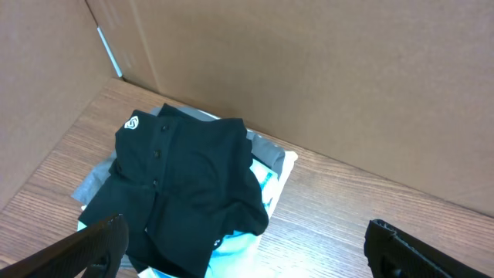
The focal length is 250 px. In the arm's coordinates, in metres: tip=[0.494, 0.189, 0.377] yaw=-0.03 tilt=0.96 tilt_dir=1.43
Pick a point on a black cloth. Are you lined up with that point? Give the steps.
Black cloth: pixel (181, 188)
Spot straight below the gripper: (213, 261)
Gap right in the image ≈ -0.052 m
Gap up in the image ≈ 0.085 m
Image right, in the arm's axes = (cos(yaw), sin(yaw)) = (cos(-0.03), sin(-0.03)) = (1.000, -0.030)
Image up, in the arm's axes = (-sin(yaw), cos(yaw)) = (0.030, 1.000)
Move = gap right × image right + gap up × image up = -0.052 × (1.000, -0.030) + 0.085 × (0.030, 1.000) = (-0.049, 0.087) m
New position = tip + move = (0.494, 0.189) + (-0.049, 0.087) = (0.445, 0.276) m
Distance to move = √((-0.049)² + 0.087²) = 0.100 m
Lined up (within 0.02 m)? 0.100 ≥ 0.02, so no
